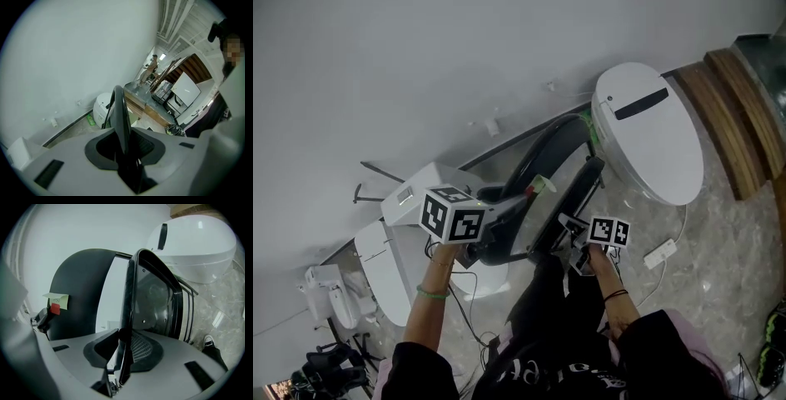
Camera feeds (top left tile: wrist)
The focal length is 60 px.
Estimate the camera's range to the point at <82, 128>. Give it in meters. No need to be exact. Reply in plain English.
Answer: 0.8 m from the camera.
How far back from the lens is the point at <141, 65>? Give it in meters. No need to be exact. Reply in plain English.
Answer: Maybe 2.3 m.
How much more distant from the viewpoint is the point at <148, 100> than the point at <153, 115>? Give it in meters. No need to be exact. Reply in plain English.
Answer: Just about 0.3 m.
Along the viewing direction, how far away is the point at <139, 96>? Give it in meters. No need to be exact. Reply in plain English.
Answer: Looks like 2.1 m.
